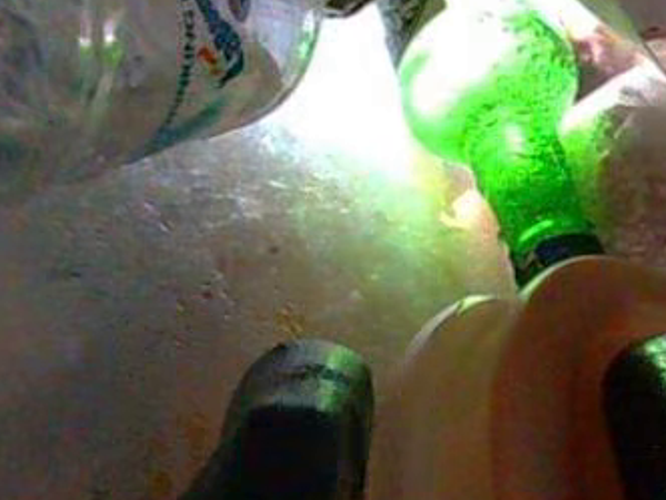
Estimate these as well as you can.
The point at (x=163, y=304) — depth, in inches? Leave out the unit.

6.9

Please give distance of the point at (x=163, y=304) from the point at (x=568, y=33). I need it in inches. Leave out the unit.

8.2

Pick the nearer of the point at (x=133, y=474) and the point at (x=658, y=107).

point at (x=133, y=474)

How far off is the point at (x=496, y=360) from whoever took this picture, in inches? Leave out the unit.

3.8

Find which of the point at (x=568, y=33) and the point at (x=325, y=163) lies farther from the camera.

point at (x=568, y=33)

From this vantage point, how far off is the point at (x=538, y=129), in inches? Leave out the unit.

11.7

